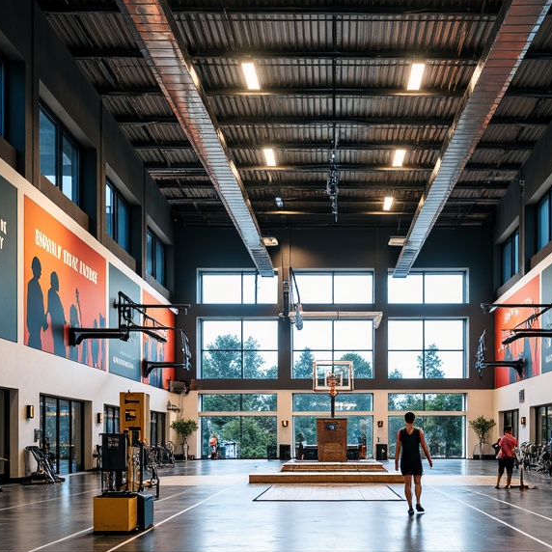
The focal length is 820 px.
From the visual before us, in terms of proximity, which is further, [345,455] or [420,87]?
[345,455]

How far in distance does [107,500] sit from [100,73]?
17.5 m

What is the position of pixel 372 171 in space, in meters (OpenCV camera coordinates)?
(3.77, -4.08, 32.20)

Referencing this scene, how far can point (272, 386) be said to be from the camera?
4049 cm

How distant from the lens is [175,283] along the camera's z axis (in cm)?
4091

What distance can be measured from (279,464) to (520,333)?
12.2 metres

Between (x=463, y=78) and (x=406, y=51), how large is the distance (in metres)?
2.32

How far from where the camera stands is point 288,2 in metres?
20.4

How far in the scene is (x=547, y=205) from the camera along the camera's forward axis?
3150cm

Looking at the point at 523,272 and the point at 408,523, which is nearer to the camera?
the point at 408,523

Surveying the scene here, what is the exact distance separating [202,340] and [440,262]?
1243cm

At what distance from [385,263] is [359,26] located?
19.8m

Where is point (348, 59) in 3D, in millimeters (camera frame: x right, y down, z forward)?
(2041, -5999, 23081)

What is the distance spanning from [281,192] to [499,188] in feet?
31.5

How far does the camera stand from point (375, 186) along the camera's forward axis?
116 ft

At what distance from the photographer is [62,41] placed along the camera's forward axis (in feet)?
78.5

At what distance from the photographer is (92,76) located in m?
26.2

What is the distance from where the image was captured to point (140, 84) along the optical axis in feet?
87.8

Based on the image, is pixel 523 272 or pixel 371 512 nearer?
pixel 371 512

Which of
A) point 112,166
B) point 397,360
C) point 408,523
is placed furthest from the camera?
point 397,360

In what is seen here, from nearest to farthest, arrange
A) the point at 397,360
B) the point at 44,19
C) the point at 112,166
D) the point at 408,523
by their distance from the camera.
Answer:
1. the point at 408,523
2. the point at 44,19
3. the point at 112,166
4. the point at 397,360

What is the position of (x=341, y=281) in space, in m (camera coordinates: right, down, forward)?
(3.24, 0.27, 40.69)

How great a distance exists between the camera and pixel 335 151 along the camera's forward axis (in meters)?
29.6
